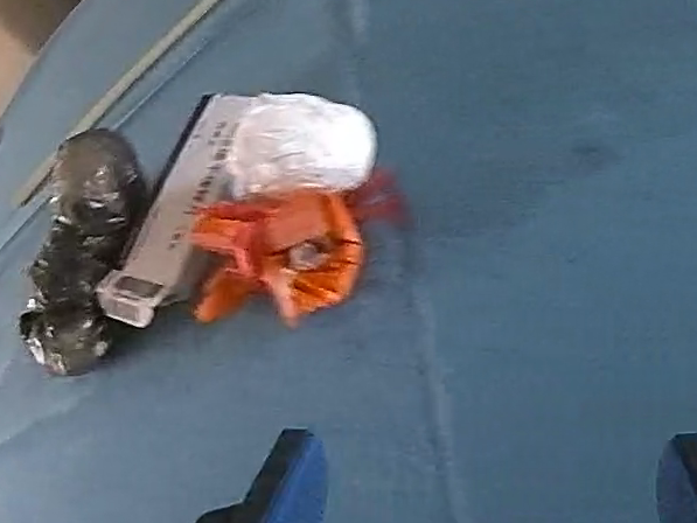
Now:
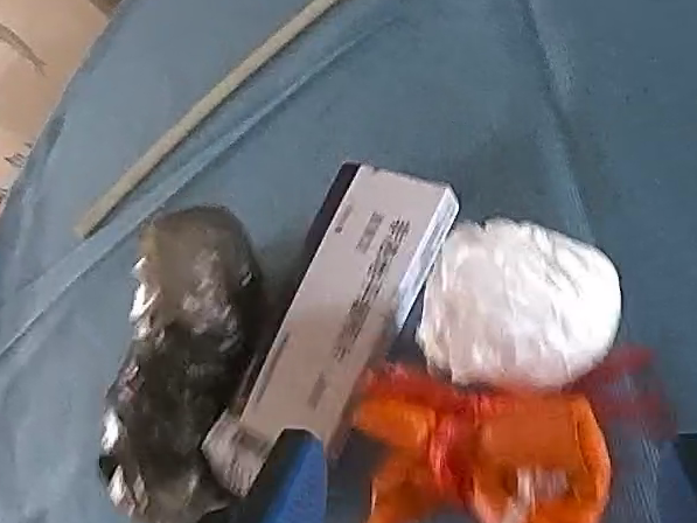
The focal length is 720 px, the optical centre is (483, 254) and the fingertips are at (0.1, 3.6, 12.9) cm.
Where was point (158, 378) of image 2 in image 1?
[64, 246]
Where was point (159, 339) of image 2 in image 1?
[65, 218]
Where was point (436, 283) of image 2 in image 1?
[238, 128]
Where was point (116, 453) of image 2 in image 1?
[33, 313]
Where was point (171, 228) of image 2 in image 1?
[76, 141]
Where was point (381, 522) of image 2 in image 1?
[206, 309]
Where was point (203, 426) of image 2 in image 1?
[95, 279]
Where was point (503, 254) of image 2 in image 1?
[282, 107]
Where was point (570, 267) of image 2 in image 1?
[329, 113]
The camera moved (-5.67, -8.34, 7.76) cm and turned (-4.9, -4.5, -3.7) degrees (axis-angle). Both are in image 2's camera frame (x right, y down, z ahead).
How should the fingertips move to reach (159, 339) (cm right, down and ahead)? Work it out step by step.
Match in image 1: (65, 218)
Lens distortion: too large to triangulate
Depth ≈ 23.0 cm
Right of the camera ≈ -11.2 cm
Down from the camera ≈ 2.9 cm
From the fingertips = (right, down, depth) - fingertips = (-11.2, 2.9, 23.0) - (0.1, 3.6, 12.9) = (-11.3, -0.7, 10.1) cm
Between the fingers? no
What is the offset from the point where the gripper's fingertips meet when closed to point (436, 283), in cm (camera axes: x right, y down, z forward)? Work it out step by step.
Match in image 1: (238, 128)
Lens distortion: significant, but it mostly cancels in the depth
Corrected for the turn = (238, 128) rotated by (4.9, 4.5, 3.7) degrees = (306, 53)
Disparity in y = 53 - 283 = -230 px
Pixels from centre = 53 - 254 = -201 px
Depth = (focal length * move down - pixels from centre * move ahead) / disparity = (720 * (-8.34) - (-201) * 7.76) / (-230) = (-6004.8 - (-1559.76)) / (-230) = -4445.04 / (-230) = 19.3 cm
Right of the camera = (x - centre x) * depth / focal length = (436 - 483) * 19.3 / 720 = -1.3 cm
Down from the camera = (y - centre y) * depth / focal length = (283 - 254) * 19.3 / 720 = 0.8 cm
From the fingertips = (right, down, depth) - fingertips = (-1.3, 0.8, 19.3) - (0.1, 3.6, 12.9) = (-1.4, -2.8, 6.4) cm
Between the fingers? no
